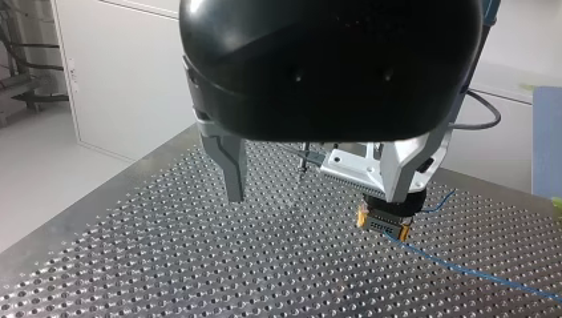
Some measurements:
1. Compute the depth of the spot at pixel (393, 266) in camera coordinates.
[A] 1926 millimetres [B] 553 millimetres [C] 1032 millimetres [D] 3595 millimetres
[B] 553 millimetres
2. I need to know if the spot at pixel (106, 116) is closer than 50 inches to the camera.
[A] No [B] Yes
[A] No
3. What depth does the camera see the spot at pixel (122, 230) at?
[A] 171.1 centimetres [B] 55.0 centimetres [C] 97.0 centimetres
[B] 55.0 centimetres
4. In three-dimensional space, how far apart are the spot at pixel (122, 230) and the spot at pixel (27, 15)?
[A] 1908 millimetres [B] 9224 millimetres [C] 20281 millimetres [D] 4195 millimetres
[A] 1908 millimetres
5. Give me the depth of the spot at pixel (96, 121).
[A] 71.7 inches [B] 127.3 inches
[A] 71.7 inches
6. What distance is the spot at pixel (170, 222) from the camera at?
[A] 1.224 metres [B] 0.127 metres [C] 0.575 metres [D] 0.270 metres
[C] 0.575 metres
